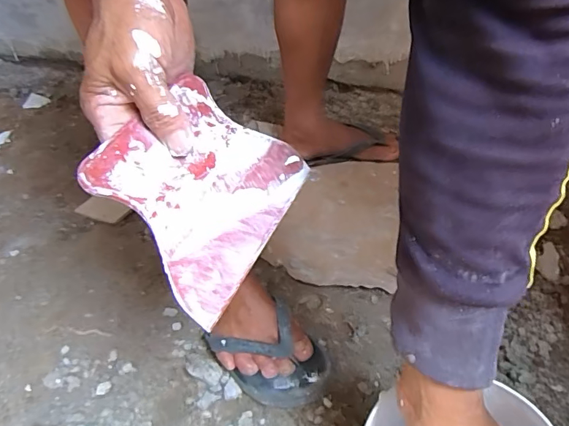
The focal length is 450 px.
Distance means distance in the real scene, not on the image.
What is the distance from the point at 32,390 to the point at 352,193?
569mm

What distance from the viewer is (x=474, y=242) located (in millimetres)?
249

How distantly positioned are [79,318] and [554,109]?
2.254 ft

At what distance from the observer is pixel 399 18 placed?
998 mm

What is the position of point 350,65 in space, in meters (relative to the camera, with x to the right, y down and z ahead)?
(0.159, -0.355, 1.088)

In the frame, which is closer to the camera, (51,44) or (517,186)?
(517,186)

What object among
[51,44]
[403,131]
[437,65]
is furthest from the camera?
[51,44]

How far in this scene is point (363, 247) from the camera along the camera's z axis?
2.446ft

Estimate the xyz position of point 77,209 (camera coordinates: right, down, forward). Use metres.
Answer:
(-0.424, -0.007, 0.926)

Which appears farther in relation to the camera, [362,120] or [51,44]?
[51,44]

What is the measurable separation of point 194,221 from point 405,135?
5.96 inches

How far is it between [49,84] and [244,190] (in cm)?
130.7

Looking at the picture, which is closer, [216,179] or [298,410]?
[216,179]

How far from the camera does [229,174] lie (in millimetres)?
345

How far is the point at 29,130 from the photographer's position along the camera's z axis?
3.929ft

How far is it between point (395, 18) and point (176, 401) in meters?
0.882

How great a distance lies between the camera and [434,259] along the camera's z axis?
26.7 cm

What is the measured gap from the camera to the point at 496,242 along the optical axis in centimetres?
24.6

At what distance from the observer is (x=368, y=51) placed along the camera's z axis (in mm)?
1053

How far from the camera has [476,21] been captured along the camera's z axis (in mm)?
205

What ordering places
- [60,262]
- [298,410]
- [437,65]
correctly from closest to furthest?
[437,65] → [298,410] → [60,262]

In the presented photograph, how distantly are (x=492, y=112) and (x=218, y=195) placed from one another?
0.627 ft

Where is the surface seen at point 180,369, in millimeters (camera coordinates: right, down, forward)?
(-141, 213, 614)
